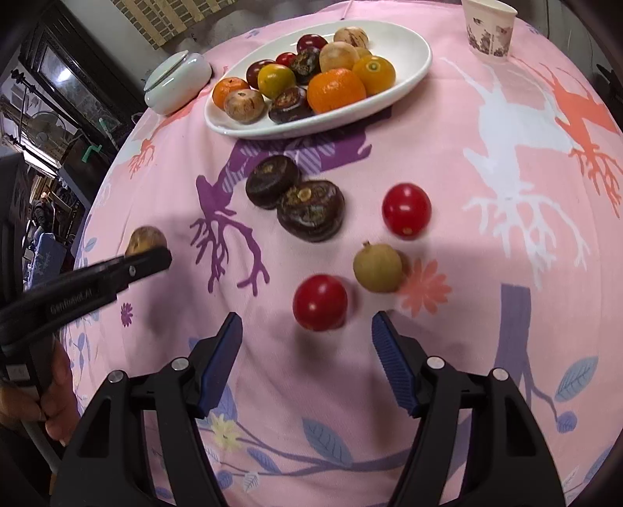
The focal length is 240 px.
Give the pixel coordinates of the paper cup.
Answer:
(488, 29)

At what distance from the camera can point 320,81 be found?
5.80 inches

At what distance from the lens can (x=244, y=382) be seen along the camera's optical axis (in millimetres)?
142

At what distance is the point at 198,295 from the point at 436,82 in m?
0.293

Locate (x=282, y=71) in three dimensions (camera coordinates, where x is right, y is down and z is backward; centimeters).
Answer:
(-2.5, -17.9, -18.2)

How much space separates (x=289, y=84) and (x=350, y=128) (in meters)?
0.082

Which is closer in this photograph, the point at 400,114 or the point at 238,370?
the point at 238,370

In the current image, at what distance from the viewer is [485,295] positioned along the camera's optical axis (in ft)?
0.355

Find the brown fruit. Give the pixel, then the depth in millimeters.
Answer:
(145, 239), 149 millimeters

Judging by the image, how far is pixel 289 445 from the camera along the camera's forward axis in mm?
118

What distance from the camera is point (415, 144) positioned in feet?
0.501

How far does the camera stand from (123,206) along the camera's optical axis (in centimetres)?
28.1

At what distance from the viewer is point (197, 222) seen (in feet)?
0.672

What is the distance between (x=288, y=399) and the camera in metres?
0.129

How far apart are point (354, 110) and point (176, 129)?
0.976 ft

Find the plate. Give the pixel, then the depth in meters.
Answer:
[412, 62], 0.163 meters

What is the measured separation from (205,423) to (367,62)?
31.4cm

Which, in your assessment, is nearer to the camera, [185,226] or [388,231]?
[388,231]

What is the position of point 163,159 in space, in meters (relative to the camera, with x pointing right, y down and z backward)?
(-0.204, -0.134, -0.272)

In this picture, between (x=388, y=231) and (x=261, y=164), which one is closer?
(x=388, y=231)
